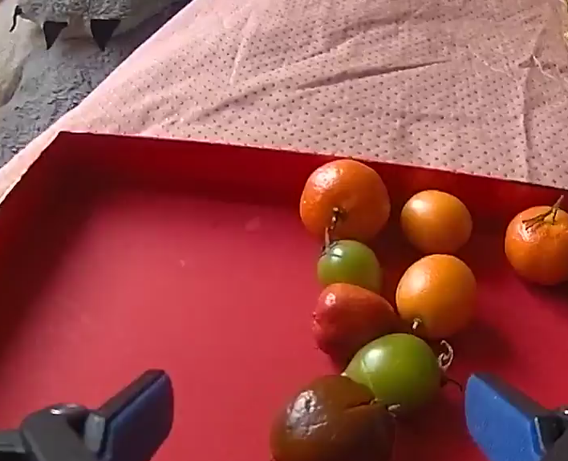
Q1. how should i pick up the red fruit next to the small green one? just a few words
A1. gently, without squeezing hard

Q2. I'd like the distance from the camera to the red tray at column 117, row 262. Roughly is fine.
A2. That's 11 inches.

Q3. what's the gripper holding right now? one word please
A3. nothing

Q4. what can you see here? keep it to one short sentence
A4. a red tray with orange, green, red and dark brown fruits, a pink dotted cloth, a grey fuzzy thing and two gripper fingers.

